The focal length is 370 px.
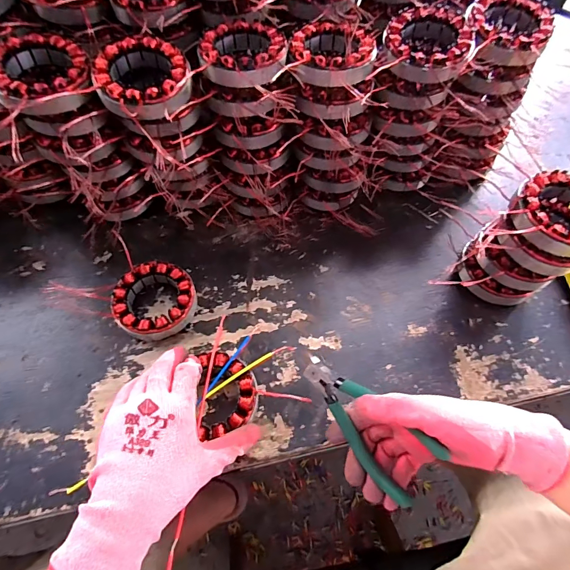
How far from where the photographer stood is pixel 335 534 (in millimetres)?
796

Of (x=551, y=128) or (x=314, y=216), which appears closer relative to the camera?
(x=314, y=216)

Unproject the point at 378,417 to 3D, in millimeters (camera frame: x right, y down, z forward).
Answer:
(70, 99, 281)

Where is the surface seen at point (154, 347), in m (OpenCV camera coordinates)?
(-0.142, 0.068, 0.410)

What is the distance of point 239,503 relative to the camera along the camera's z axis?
66.3 centimetres

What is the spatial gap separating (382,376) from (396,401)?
0.378 feet

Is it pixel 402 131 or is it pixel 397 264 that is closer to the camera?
pixel 402 131

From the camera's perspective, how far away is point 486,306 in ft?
1.43

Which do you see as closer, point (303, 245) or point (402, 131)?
point (402, 131)

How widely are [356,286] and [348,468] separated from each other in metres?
0.20

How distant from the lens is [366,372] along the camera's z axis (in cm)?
39.6

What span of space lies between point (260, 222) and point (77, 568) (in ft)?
1.23

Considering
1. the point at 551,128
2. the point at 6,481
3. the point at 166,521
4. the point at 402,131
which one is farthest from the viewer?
the point at 551,128

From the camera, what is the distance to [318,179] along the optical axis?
455 millimetres

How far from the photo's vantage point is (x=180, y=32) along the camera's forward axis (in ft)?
1.41

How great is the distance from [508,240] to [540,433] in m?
0.19

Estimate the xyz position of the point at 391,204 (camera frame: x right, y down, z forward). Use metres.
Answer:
(0.147, -0.111, 0.515)

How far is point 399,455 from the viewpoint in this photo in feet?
1.11

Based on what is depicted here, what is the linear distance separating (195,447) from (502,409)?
236 mm

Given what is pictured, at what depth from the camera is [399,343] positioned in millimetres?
414

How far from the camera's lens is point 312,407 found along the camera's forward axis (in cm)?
37.6

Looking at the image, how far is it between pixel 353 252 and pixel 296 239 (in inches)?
2.97

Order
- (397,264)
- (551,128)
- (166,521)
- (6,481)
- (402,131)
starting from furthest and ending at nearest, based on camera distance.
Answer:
(551,128) > (397,264) > (402,131) > (6,481) > (166,521)
